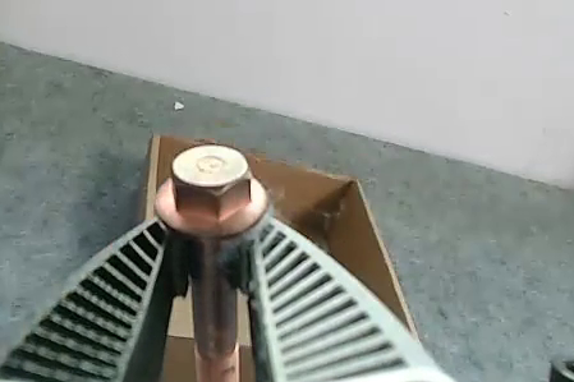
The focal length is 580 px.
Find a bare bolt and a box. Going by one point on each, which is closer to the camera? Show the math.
Bare bolt: pixel (210, 175), depth: about 10.5 cm
Box: pixel (324, 205), depth: about 42.6 cm
Comparison: 10.5 < 42.6
Answer: bare bolt
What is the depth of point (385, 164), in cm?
55.0
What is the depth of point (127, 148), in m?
0.445
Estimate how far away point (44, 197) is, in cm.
37.7
